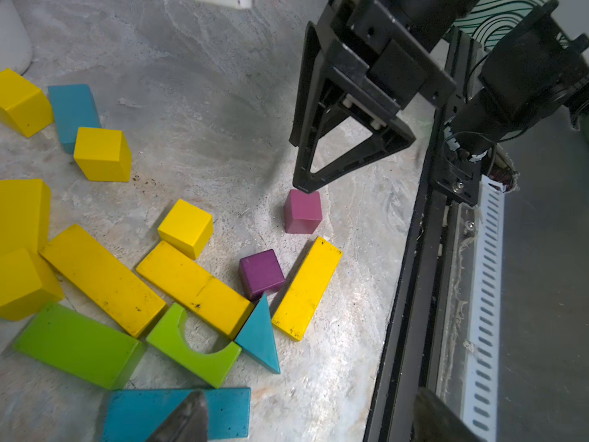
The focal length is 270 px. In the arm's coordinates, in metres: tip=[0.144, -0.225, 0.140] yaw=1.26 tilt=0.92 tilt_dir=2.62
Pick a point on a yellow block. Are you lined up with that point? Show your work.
Yellow block: pixel (17, 102)
Where the gripper would land if it went straight down: (265, 385)
Error right in the image ~ -0.207 m
Error up in the image ~ 0.188 m
Image right, in the arm's axes = (cos(yaw), sin(yaw)) = (cos(1.26), sin(1.26)) = (0.306, 0.952)
Image up, in the arm's axes = (-sin(yaw), cos(yaw)) = (-0.952, 0.306)
Move = error right * image right + error up * image up = -0.207 * (0.306, 0.952) + 0.188 * (-0.952, 0.306) = (-0.242, -0.140) m
Target = tip + move = (0.144, -0.225) + (-0.242, -0.140) = (-0.098, -0.365) m
Length of the move = sqrt((-0.242)**2 + (-0.140)**2) = 0.280 m
Lined up (within 0.02 m)? 0.280 >= 0.02, so no
